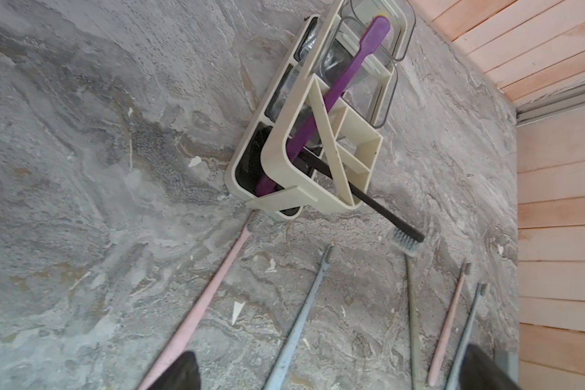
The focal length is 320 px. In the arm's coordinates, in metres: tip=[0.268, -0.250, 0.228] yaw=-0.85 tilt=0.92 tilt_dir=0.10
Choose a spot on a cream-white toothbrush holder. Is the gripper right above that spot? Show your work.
Cream-white toothbrush holder: pixel (276, 155)
Going straight down, the gripper lands at: (168, 298)
Offset right in the image ≈ 0.036 m
Offset up in the image ≈ 0.092 m
Image right, in the arm's axes = (cos(yaw), sin(yaw)) = (cos(-0.85), sin(-0.85)) = (0.660, -0.751)
Image up, in the arm's axes = (-sin(yaw), cos(yaw)) = (0.751, 0.660)
Move = offset right × image right + offset up × image up = 0.036 × (0.660, -0.751) + 0.092 × (0.751, 0.660) = (0.093, 0.034) m
Target = tip + move = (0.268, -0.250) + (0.093, 0.034) = (0.361, -0.216) m
Length of the move = √(0.093² + 0.034²) = 0.099 m
Lined up (within 0.02 m)? 0.099 ≥ 0.02, so no
